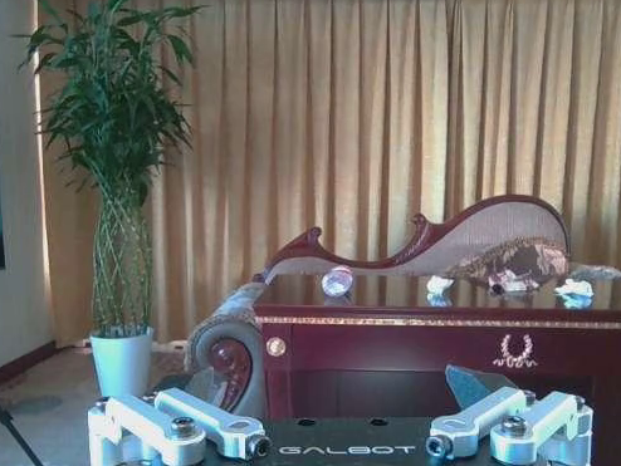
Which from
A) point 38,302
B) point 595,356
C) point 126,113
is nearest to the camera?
point 595,356

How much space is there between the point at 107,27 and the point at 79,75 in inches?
10.94

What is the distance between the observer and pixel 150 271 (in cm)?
273.2

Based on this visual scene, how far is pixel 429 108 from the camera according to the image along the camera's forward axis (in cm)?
318.9

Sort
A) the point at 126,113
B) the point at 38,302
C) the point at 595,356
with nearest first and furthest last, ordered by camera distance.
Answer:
the point at 595,356, the point at 126,113, the point at 38,302

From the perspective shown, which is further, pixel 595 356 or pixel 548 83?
pixel 548 83

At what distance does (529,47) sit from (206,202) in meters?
2.292

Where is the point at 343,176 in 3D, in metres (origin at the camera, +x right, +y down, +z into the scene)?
(0.216, -0.364, 3.248)

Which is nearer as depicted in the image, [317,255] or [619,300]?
[619,300]

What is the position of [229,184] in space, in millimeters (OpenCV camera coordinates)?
(-532, -319, 3277)

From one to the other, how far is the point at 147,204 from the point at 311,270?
1349mm

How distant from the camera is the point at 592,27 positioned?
10.454ft

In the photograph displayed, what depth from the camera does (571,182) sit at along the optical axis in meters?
3.247

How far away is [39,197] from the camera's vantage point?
322.9 centimetres

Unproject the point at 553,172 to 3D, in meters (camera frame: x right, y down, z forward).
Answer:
(1.573, -0.388, 3.232)

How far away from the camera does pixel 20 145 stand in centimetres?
305.2

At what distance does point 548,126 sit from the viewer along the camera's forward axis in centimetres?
322.2

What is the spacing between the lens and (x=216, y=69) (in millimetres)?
3232

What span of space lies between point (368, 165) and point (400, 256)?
0.780m

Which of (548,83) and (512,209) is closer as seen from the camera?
(512,209)

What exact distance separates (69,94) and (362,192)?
5.805 ft

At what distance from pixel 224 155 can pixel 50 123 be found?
1.081 meters

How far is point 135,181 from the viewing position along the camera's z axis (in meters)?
2.619
